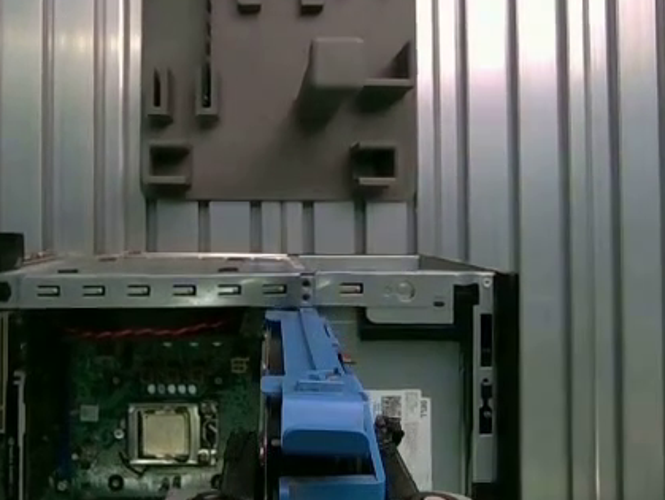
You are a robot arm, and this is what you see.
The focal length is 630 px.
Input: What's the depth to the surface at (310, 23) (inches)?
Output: 18.1 inches
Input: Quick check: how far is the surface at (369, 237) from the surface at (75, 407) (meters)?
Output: 0.250 meters
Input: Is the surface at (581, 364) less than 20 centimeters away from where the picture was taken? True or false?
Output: false
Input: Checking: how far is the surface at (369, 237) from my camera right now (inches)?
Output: 19.0 inches
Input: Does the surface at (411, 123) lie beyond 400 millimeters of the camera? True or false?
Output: true
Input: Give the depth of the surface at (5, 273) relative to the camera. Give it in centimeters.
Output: 29.5 centimeters
